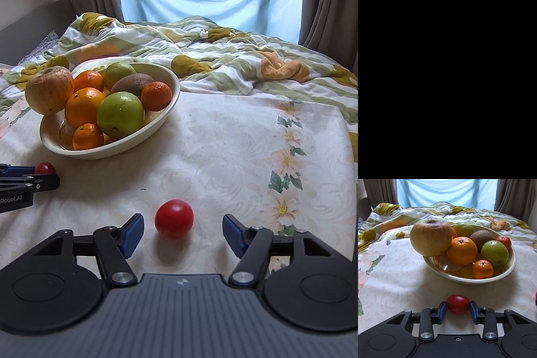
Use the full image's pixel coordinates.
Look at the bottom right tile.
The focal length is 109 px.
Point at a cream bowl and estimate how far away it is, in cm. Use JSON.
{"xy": [514, 263], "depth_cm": 18.1}
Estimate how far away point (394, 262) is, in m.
0.222
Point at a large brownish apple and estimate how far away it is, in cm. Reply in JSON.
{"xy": [431, 237], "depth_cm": 14.2}
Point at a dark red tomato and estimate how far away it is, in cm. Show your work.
Pixel: (458, 306)
Edge pixels: (455, 314), (460, 294)
Size in the image = √((460 - 455)² + (314 - 294)²) = 21 px
Real size ≈ 2.8 cm
Depth = focal length · real size / size in the image = 109 · 2.8 / 21 = 14.5 cm
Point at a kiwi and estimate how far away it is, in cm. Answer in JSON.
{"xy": [482, 236], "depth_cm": 21.4}
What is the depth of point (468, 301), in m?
0.145
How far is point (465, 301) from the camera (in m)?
0.142
